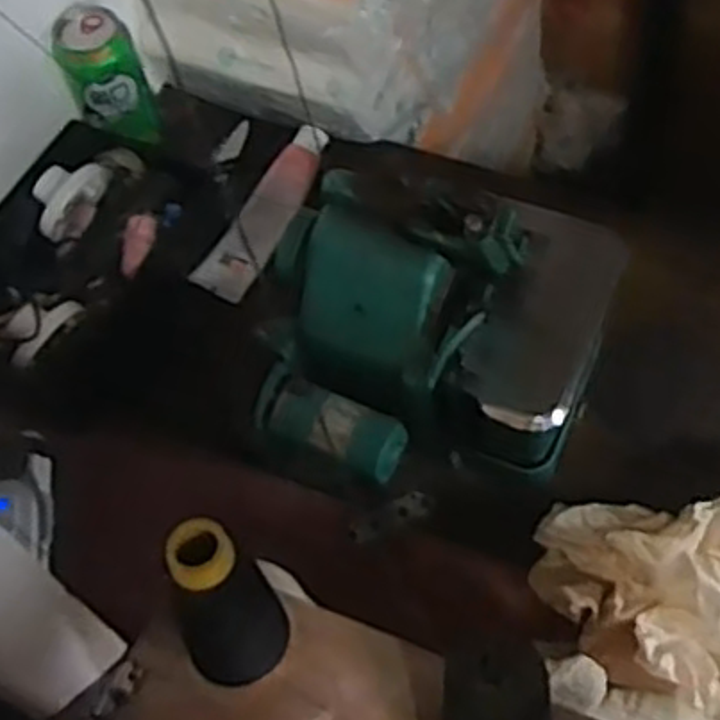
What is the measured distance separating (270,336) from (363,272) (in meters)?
0.088

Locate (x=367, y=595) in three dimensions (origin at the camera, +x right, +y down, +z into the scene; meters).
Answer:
(0.006, 0.171, 0.768)

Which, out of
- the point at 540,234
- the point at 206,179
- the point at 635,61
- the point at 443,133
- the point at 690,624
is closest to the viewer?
the point at 690,624

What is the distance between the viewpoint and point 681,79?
1541 mm

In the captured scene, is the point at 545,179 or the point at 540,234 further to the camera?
the point at 545,179

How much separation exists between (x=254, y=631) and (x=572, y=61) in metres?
1.157

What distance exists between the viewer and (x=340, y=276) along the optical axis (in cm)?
73.8

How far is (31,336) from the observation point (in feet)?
2.673

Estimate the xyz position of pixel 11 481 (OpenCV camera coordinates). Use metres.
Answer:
(-0.262, 0.091, 0.804)

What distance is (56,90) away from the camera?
89.4 centimetres

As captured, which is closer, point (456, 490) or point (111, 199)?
point (456, 490)

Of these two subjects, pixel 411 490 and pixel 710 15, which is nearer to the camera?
pixel 411 490

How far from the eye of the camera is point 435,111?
3.521 ft

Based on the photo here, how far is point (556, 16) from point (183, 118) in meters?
0.641

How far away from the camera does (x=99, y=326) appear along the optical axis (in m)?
0.842

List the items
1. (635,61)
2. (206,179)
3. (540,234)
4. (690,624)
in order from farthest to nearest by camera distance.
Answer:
(635,61)
(206,179)
(540,234)
(690,624)

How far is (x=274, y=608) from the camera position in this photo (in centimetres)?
50.9

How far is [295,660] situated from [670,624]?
0.260 m

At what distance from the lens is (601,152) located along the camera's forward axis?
1577 mm

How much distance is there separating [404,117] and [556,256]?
0.305m

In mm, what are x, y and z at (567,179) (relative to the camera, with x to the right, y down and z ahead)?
(322, -280, 1592)

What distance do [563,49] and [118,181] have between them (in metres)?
0.784

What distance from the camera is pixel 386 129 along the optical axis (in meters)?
0.992
